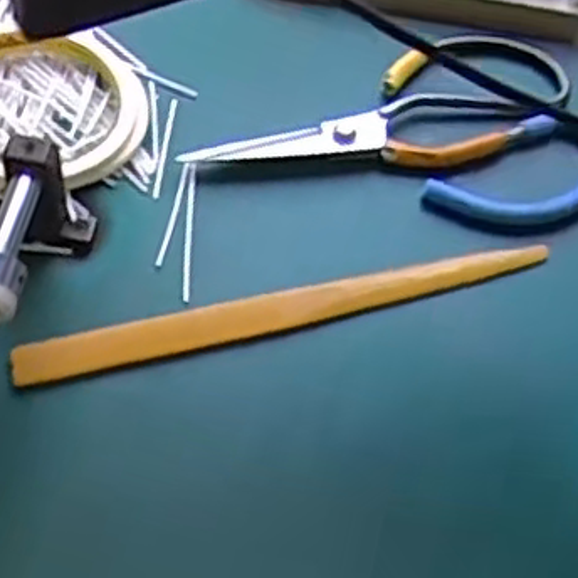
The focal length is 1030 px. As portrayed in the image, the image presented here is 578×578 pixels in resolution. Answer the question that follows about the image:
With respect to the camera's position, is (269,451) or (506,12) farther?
(506,12)

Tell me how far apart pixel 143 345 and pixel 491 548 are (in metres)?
0.17

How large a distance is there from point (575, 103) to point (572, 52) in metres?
0.03

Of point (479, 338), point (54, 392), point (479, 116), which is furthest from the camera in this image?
point (479, 116)

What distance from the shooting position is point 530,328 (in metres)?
0.45

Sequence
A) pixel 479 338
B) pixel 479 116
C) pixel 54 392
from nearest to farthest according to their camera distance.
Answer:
1. pixel 54 392
2. pixel 479 338
3. pixel 479 116

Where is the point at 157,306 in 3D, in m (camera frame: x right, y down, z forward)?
(-0.054, 0.007, 0.422)

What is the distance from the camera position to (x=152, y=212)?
0.45m

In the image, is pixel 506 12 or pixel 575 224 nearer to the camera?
pixel 575 224

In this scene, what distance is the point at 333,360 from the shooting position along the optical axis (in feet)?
1.41

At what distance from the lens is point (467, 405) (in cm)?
44.4

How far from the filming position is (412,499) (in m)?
0.44

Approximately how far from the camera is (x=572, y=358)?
0.45 metres

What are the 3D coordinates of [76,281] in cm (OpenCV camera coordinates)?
(-8.7, -0.3, 42.1)

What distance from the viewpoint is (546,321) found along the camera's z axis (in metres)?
0.45

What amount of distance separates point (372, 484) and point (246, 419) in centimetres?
6.2

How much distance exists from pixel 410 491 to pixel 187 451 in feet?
0.32

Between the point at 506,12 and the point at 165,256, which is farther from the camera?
the point at 506,12

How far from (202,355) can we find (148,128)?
0.375 ft

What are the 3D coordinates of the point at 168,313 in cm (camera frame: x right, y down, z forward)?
(-4.9, 1.0, 41.8)

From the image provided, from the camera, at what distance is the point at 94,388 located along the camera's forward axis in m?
0.41

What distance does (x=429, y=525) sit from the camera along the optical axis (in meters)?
0.45

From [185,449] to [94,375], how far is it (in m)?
0.05
